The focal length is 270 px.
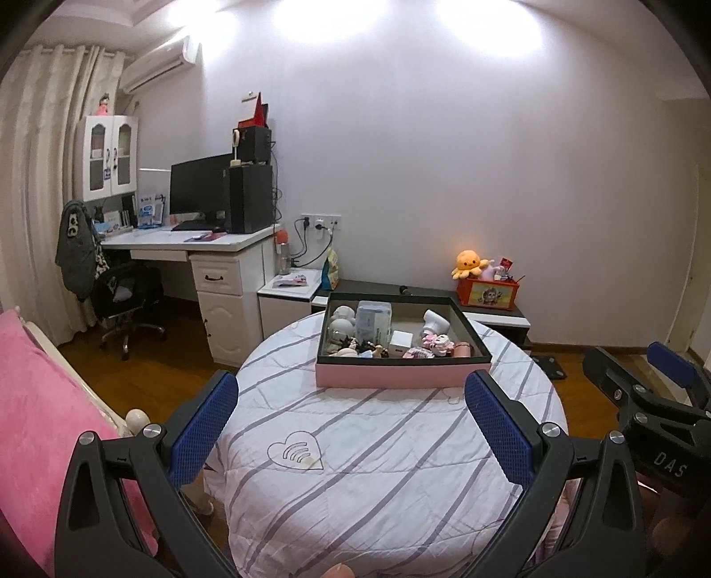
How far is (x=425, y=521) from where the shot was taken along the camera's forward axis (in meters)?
0.20

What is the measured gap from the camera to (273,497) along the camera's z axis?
22.5 centimetres

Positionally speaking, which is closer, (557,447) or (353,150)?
(557,447)

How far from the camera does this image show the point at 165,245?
1.20 m

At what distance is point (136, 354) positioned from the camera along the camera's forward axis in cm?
138.6

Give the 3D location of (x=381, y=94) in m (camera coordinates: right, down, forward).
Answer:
(0.187, -1.106, 1.233)

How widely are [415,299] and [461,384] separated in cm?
24.0

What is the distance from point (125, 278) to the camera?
1340 mm

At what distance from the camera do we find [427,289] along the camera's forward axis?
1.58 metres

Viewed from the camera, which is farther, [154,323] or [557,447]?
[154,323]

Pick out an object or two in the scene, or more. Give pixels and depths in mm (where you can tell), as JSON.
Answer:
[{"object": "white desk", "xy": [184, 246], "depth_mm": 1187}, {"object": "clear packet", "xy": [373, 320]}, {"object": "small white box", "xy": [400, 341], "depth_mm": 483}, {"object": "office chair", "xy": [124, 303], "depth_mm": 1300}, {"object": "striped white cloth", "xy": [378, 466], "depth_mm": 271}]

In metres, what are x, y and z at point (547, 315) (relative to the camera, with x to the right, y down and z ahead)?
(1.372, 0.158, 1.518)

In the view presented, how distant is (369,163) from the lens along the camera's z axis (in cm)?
140.3

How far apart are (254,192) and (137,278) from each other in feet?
3.31

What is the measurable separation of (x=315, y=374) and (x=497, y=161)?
1.50 meters

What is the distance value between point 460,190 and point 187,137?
187.6 cm

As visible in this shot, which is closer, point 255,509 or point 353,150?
point 255,509

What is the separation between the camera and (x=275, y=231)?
5.011 feet
